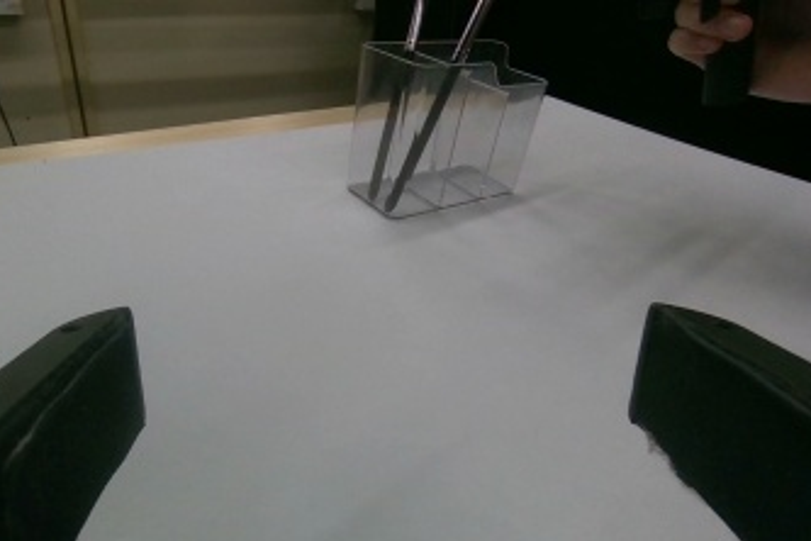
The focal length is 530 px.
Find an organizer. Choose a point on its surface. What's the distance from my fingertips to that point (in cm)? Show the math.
Where the fingertips would meet: pixel (379, 328), depth ≈ 11.4 cm
Organizer: pixel (444, 135), depth ≈ 33.6 cm
Forward = object depth - fingertip depth = 33.6 - 11.4 = 22.2 cm
Right of the fingertips ≈ 6.0 cm
Down from the fingertips ≈ -10.8 cm
Total distance = sqrt(forward^2 + right^2 + down^2) = sqrt(22.2^2 + 6.0^2 + (-10.8)^2) = 25.4 cm
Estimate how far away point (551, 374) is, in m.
0.25
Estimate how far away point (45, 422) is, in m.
0.07
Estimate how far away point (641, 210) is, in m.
0.41
